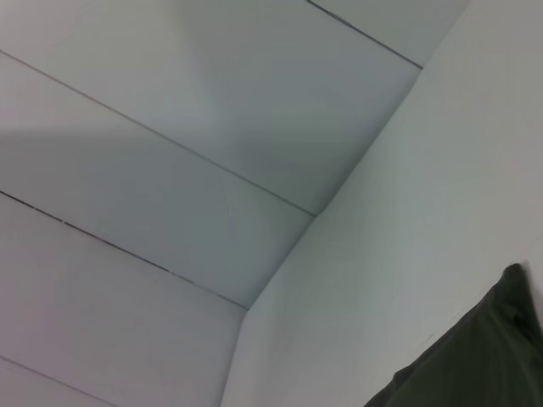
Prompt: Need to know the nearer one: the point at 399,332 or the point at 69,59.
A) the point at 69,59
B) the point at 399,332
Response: B

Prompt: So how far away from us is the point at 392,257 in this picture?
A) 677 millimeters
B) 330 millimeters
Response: A

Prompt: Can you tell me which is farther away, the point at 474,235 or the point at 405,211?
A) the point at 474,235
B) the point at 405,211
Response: B

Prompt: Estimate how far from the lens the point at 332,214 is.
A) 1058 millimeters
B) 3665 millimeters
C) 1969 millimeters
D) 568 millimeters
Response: A

